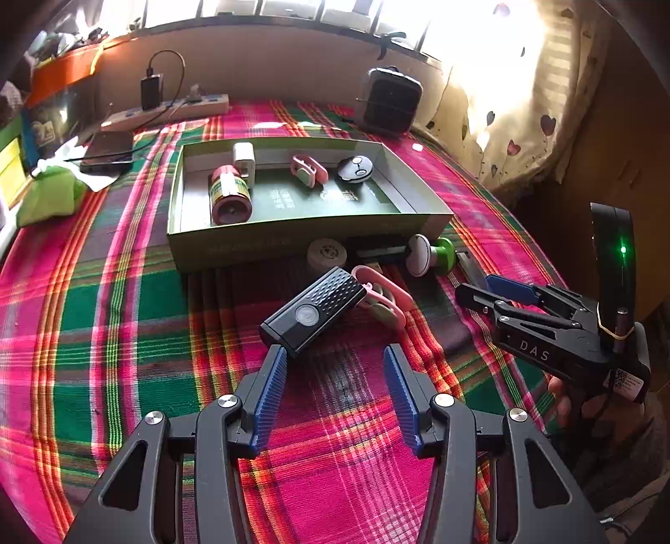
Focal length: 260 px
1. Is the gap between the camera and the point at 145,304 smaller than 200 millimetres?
Yes
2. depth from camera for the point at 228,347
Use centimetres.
It's roughly 13.7 centimetres from the lens.
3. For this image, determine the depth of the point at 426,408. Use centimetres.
Its depth is about 7.3 centimetres.
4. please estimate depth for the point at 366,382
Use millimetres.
Depth: 145 millimetres.
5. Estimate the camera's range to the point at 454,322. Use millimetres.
The camera is 190 millimetres from the point at 454,322.
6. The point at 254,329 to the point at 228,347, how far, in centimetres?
Best guess: 2.0 centimetres.
